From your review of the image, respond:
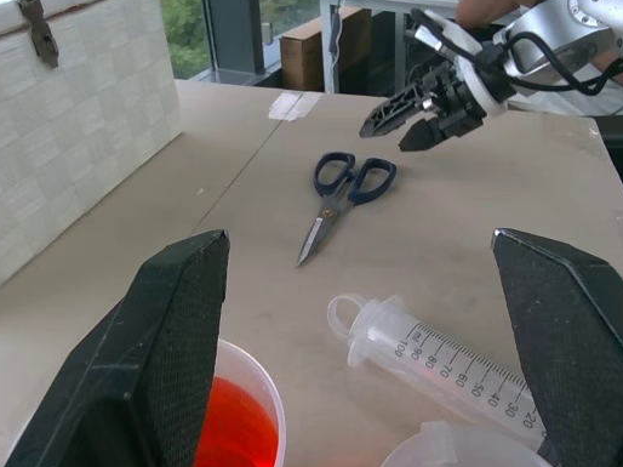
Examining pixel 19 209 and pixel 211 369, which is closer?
pixel 211 369

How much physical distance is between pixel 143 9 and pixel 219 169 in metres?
0.169

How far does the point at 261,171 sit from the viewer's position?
49.0 cm

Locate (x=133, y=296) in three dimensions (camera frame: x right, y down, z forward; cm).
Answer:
(-2.6, 0.9, 7.0)

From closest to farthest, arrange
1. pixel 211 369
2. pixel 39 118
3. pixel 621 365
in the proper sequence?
pixel 621 365 → pixel 211 369 → pixel 39 118

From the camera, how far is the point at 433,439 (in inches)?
7.56

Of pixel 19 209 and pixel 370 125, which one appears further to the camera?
pixel 370 125

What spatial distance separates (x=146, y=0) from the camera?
45.9 cm

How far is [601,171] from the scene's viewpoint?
0.470 meters

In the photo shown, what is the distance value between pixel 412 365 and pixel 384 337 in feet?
0.074

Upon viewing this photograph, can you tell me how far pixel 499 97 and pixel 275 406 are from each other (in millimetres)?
318

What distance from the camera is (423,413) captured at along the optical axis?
276mm

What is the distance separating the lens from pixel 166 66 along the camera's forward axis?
51.0 centimetres

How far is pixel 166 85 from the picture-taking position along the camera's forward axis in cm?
51.7

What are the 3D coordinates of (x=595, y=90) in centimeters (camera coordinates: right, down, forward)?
(21.9, -11.1, 36.2)

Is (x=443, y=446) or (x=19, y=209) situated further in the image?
(x=19, y=209)

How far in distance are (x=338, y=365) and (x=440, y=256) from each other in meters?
0.131

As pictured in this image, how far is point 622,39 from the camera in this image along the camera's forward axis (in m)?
0.332

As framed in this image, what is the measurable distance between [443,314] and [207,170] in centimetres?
28.3

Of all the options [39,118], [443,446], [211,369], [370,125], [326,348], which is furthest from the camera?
[370,125]

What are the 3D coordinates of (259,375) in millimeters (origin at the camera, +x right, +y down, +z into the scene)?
(-19, 52, 177)

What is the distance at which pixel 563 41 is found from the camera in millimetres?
343

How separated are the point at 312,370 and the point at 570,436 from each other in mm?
236
